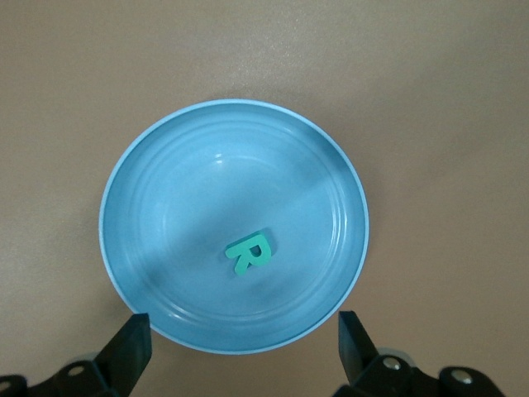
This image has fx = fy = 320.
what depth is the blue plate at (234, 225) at Approx. 25.5 cm.
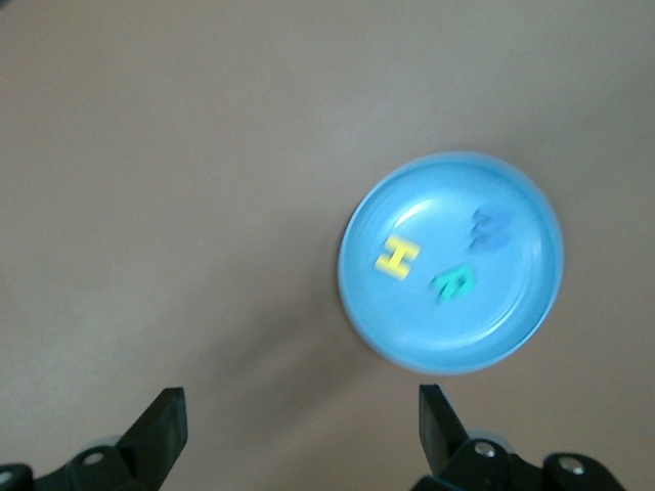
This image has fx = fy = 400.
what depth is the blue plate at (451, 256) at Approx. 37.4 cm.
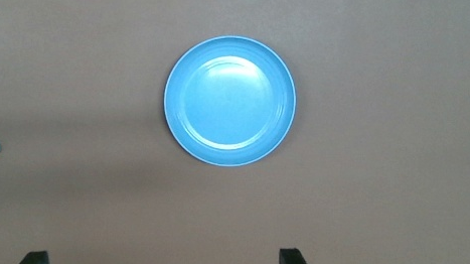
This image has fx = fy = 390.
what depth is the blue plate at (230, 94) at Approx. 60.6 cm.
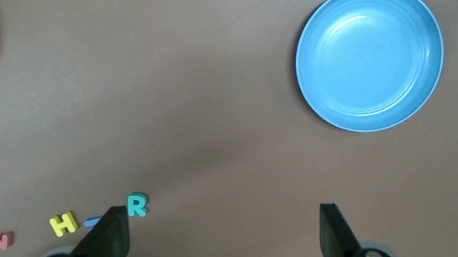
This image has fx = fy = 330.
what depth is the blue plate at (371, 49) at Approx. 44.8 cm.
